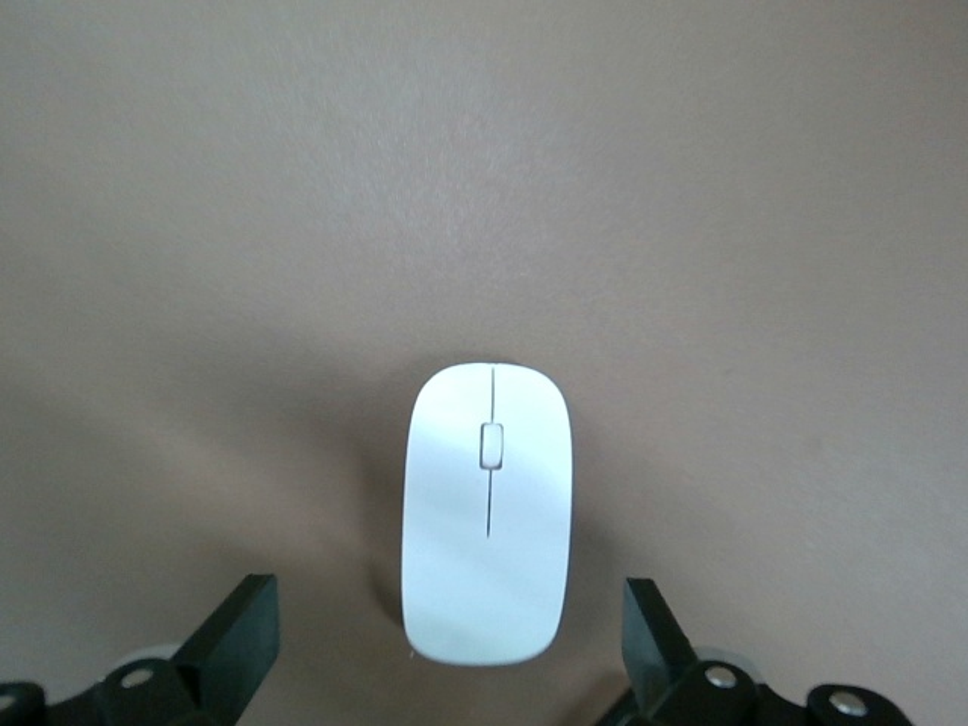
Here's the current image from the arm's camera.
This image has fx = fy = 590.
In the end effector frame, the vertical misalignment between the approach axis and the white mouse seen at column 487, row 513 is 9 millimetres up.
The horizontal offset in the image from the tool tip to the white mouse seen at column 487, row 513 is 10 millimetres right.
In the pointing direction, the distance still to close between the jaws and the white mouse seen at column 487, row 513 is 41 millimetres.
